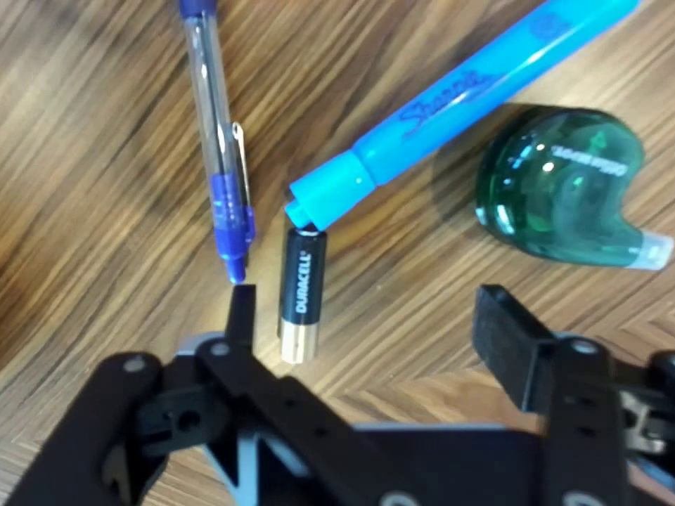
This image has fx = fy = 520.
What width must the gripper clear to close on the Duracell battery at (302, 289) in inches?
0.6 in
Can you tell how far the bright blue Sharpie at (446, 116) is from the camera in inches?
6.3 in
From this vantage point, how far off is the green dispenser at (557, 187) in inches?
6.6 in
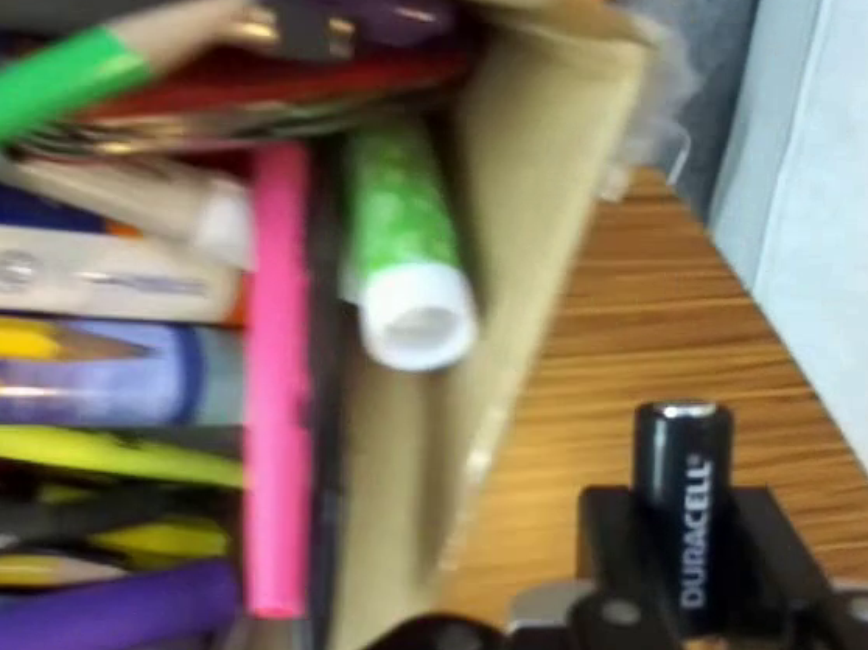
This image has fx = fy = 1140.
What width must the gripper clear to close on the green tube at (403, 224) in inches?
0.8 in
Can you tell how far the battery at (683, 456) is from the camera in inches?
6.1 in
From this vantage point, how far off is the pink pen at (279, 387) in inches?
8.2 in
